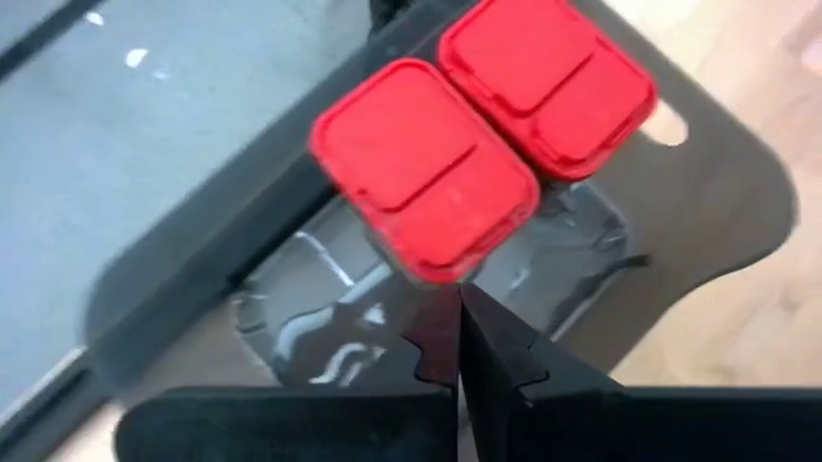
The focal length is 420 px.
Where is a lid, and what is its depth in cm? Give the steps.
Position in the image: (438, 184)
Edges: (355, 89), (492, 247)
Size in the image = sqrt((492 - 355)^2 + (247 - 89)^2) = 209 px
True size ≈ 6.1 cm
Depth = focal length * true size / size in the image = 420 * 6.1 / 209 = 12.3 cm
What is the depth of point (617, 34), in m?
0.134
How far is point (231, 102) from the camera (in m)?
1.143
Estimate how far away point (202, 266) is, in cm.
16.9
